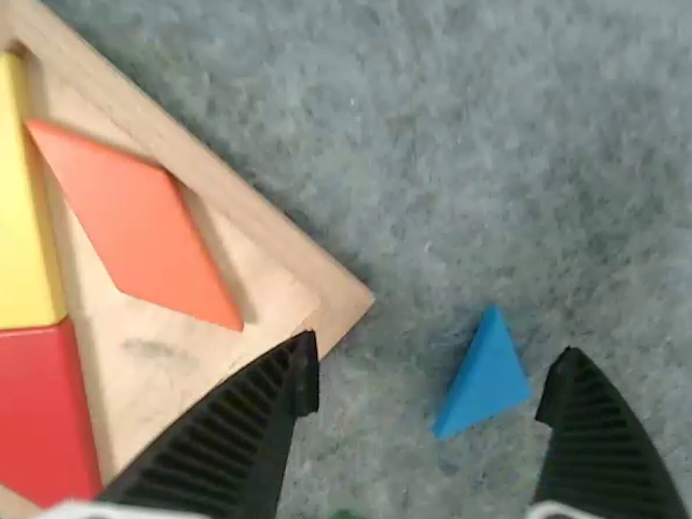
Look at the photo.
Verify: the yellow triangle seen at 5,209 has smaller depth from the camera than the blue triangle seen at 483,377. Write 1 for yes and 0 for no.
1
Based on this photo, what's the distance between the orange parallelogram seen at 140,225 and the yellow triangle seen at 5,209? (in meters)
0.033 meters
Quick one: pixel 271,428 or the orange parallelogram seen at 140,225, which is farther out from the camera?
The orange parallelogram seen at 140,225
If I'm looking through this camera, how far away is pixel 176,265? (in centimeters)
15.2 centimeters
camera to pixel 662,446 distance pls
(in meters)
0.208 meters
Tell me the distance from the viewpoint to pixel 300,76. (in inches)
5.9 inches
